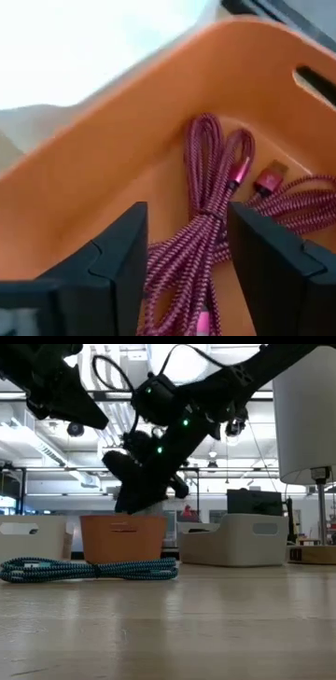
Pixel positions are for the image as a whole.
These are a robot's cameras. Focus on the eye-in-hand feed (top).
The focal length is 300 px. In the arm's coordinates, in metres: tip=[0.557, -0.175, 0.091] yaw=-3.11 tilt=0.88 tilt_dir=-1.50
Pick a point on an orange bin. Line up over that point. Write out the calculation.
Orange bin: at (148, 103)
Going straight down, the gripper lands at: (191, 253)
Error right in the picture ≈ -0.023 m
Error up in the picture ≈ 0.079 m
Picture right, in the arm's axes = (cos(yaw), sin(yaw)) = (cos(-3.11), sin(-3.11)) = (-1.000, -0.032)
Picture up, in the arm's axes = (-sin(yaw), cos(yaw)) = (0.032, -1.000)
Move = error right × picture right + error up × picture up = -0.023 × (-1.000, -0.032) + 0.079 × (0.032, -1.000) = (0.026, -0.078) m
Target = tip + move = (0.557, -0.175) + (0.026, -0.078) = (0.583, -0.253) m
Distance to move = √(0.026² + (-0.078)²) = 0.082 m
Already lined up (within 0.02 m)? 0.082 ≥ 0.02, so no
